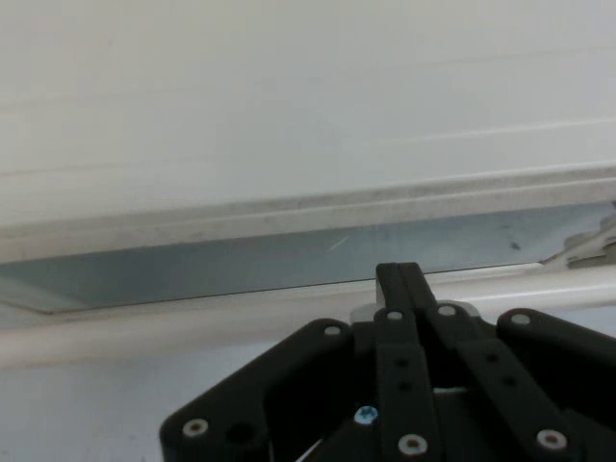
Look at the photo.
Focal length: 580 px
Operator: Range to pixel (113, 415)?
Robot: 52.1 cm
